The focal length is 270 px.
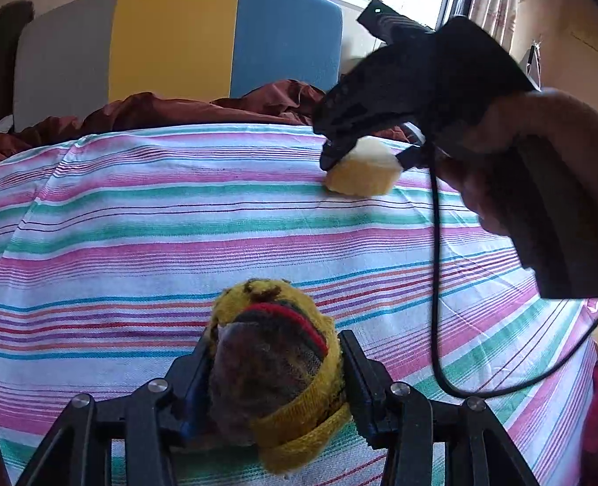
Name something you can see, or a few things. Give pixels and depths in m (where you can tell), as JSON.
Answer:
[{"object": "yellow sponge", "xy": [362, 176], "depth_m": 0.228}, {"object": "striped cloth", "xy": [191, 229], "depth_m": 0.161}, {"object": "yellow knitted sock", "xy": [306, 423], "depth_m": 0.072}, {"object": "black cable", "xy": [436, 308]}]

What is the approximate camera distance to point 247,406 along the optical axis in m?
0.075

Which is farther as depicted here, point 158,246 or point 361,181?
point 361,181

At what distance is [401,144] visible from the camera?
420mm

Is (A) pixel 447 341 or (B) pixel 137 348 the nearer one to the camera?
(B) pixel 137 348

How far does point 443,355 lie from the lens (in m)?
0.135

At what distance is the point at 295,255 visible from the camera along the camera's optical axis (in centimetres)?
16.6

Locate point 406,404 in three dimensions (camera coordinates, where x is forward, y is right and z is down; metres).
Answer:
(0.065, 0.033, 0.046)

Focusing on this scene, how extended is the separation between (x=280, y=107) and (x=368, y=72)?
36.7 cm

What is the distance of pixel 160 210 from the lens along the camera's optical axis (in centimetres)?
16.8

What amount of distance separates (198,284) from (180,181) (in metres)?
0.106

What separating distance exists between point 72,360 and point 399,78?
0.205 m

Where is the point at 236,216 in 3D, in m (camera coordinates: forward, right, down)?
(0.181, -0.042, -0.018)

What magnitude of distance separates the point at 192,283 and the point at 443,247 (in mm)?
207

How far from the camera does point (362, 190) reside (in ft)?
0.781

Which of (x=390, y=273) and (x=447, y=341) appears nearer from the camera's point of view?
(x=447, y=341)

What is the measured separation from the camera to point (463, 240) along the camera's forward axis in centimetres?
24.0

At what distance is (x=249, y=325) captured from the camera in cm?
8.3
